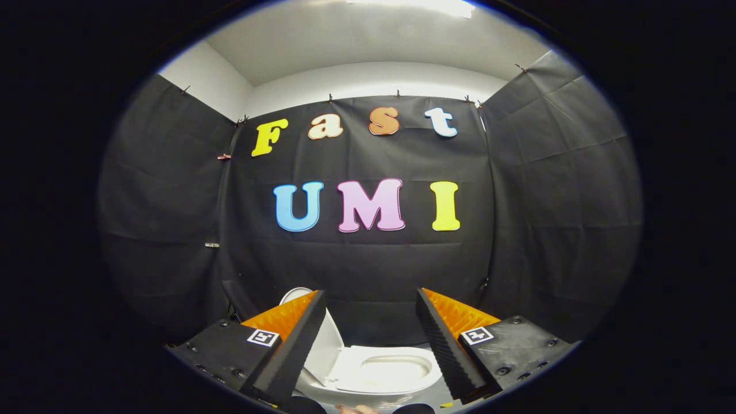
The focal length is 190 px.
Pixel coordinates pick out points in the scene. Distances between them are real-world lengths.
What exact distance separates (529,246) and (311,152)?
1.330 meters

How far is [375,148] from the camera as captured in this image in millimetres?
1014

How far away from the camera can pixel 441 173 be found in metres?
0.954

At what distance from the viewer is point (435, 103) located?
3.382 feet

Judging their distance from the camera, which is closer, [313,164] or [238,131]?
[313,164]

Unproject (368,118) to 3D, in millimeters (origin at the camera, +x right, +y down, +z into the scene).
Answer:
(-28, -707, 1054)

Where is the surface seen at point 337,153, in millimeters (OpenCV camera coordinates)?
(-205, -409, 1024)

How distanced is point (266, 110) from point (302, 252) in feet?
4.598

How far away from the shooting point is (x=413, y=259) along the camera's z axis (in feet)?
2.920

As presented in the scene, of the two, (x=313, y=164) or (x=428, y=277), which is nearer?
(x=428, y=277)

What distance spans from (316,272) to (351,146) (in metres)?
0.825

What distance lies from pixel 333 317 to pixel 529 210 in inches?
46.77

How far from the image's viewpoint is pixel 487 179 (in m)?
0.926

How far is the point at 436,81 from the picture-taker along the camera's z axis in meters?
1.112

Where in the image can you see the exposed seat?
(391, 371)

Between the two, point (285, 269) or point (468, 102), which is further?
point (468, 102)

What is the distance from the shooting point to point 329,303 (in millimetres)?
875

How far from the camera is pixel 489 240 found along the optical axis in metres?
0.891
